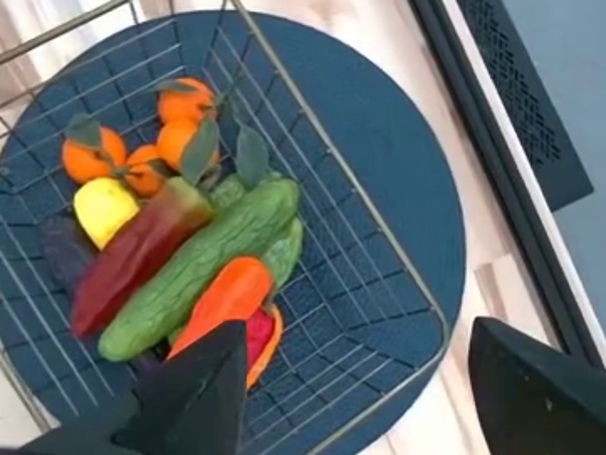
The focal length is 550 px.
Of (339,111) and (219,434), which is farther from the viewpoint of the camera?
(339,111)

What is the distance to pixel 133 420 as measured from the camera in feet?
0.209

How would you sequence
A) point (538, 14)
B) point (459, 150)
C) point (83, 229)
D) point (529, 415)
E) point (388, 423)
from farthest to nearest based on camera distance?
point (538, 14)
point (459, 150)
point (388, 423)
point (83, 229)
point (529, 415)

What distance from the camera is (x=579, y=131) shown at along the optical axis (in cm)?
149.3

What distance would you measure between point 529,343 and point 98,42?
440 millimetres

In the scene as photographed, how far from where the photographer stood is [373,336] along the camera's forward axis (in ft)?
1.453

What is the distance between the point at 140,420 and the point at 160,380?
1.2 centimetres

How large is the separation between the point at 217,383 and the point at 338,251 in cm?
37.0

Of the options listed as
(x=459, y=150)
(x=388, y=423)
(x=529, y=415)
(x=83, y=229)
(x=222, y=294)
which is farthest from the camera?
(x=459, y=150)

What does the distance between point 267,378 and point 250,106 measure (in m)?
0.221

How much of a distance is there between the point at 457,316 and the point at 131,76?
0.332 m

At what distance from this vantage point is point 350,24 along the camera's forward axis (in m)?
0.487

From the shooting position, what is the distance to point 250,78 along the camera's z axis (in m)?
0.460

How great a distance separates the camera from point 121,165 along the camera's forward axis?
391 mm

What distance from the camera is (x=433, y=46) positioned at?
495 millimetres

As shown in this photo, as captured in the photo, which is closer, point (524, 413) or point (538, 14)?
point (524, 413)

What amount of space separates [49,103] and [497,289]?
398 mm

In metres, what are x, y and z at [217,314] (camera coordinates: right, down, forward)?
(-0.054, 0.055, 0.342)

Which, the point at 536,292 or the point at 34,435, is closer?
the point at 34,435

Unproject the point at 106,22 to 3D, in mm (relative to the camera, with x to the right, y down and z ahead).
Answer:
(-160, -167, 450)

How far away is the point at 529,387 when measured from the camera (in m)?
0.080

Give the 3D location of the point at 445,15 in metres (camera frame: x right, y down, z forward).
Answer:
(0.126, -0.187, 0.487)

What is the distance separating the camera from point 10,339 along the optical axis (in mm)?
395
